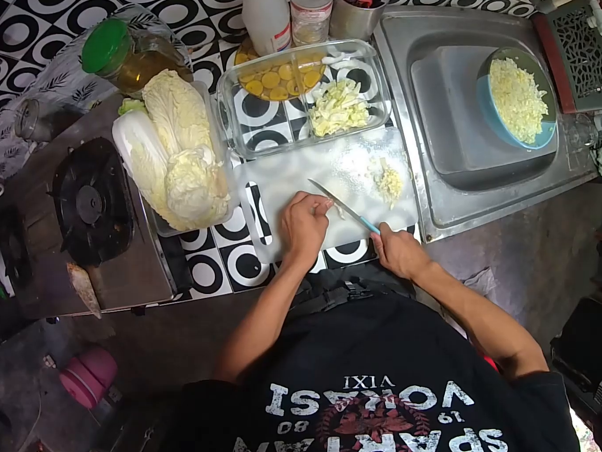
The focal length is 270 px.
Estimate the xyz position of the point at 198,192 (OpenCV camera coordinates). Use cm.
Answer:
(-13.3, -4.2, 33.3)

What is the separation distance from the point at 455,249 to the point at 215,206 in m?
1.390

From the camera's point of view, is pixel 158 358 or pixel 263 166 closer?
pixel 263 166

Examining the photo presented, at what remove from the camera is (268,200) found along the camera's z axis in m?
0.508

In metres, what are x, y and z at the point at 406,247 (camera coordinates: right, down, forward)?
(0.180, 0.038, 0.441)

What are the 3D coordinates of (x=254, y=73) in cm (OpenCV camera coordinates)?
(-9.4, -28.5, 44.8)

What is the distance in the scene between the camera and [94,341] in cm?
145.7

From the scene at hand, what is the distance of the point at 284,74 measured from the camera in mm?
452

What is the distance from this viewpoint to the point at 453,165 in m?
0.501

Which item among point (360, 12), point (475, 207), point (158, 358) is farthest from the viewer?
point (158, 358)

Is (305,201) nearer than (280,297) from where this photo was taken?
No

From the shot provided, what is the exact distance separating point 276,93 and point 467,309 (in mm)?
489

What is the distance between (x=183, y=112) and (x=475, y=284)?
165.4 centimetres

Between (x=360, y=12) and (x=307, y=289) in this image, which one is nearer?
(x=360, y=12)

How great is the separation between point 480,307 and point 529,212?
1.540 m

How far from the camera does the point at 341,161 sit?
490 mm

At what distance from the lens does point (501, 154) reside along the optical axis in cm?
44.1

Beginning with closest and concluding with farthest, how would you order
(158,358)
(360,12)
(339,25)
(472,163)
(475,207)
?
1. (360,12)
2. (339,25)
3. (472,163)
4. (475,207)
5. (158,358)

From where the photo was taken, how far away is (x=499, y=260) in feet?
4.475

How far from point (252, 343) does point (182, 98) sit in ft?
1.207

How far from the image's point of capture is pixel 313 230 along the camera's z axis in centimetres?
44.1

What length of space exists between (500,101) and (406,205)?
28.6cm

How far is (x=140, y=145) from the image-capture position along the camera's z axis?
327 millimetres
